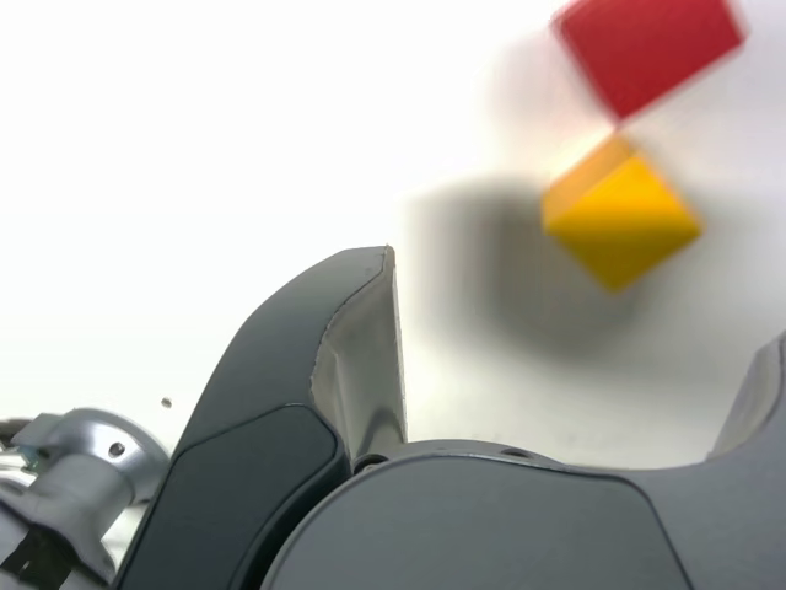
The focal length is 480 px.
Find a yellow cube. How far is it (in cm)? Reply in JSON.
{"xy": [618, 218], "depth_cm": 17.2}
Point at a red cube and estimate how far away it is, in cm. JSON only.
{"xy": [636, 48], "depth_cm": 14.4}
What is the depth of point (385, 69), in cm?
20.2
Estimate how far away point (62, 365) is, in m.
0.354
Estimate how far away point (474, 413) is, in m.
0.288
